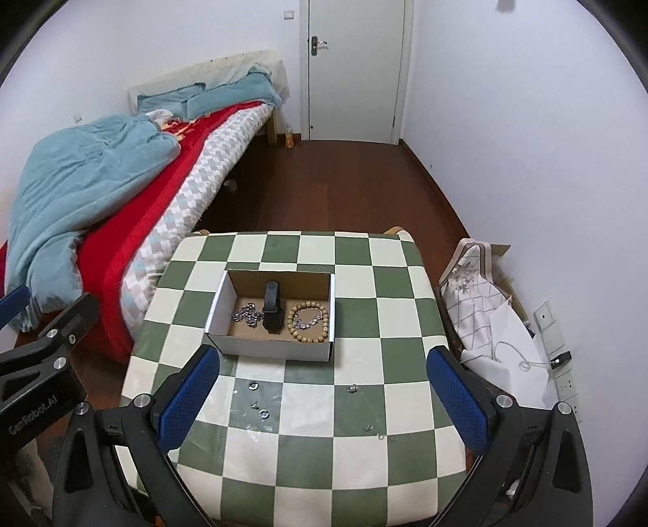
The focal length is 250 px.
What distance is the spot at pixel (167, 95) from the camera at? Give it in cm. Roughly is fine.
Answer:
146 centimeters
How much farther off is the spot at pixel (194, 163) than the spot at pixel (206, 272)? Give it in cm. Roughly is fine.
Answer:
30 centimeters
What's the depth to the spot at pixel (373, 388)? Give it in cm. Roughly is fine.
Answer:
34 centimeters
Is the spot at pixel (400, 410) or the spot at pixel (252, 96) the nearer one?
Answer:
The spot at pixel (400, 410)
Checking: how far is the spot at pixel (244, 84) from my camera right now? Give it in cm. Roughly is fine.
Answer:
145 centimeters
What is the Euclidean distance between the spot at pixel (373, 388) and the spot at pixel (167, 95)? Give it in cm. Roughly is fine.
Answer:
257 centimeters
